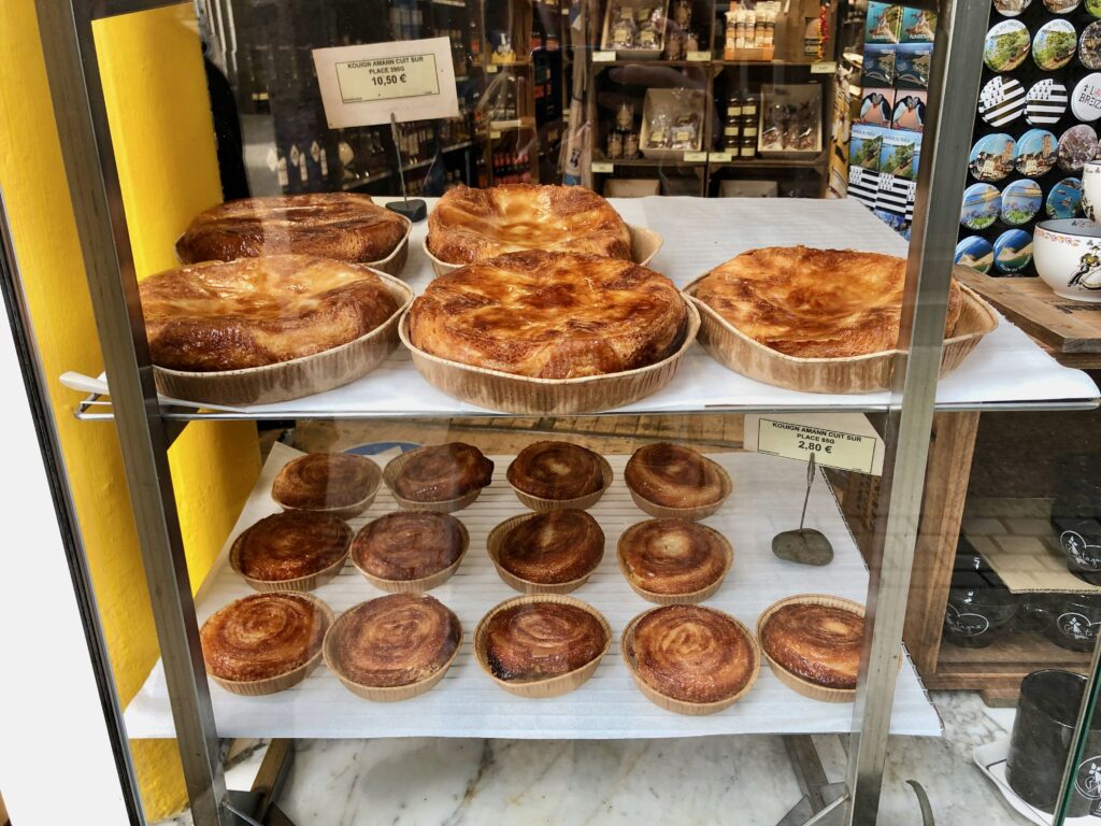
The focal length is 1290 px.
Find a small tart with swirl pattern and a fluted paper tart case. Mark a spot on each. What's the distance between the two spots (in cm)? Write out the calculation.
Small tart with swirl pattern: pixel (394, 641), depth ≈ 108.9 cm
Fluted paper tart case: pixel (832, 368), depth ≈ 88.2 cm
Difference in the image plane ≈ 39.4 cm
Depth difference = 108.9 - 88.2 = 20.7 cm
Distance = sqrt(difference in the image plane^2 + depth difference^2) = sqrt(39.4^2 + 20.7^2) = 44.5 cm
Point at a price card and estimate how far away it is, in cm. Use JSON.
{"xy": [386, 82], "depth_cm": 96.8}
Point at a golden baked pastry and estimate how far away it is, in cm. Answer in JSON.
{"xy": [549, 315], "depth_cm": 94.4}
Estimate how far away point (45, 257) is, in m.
0.937
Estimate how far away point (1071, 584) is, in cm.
116.7
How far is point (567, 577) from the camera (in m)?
1.159
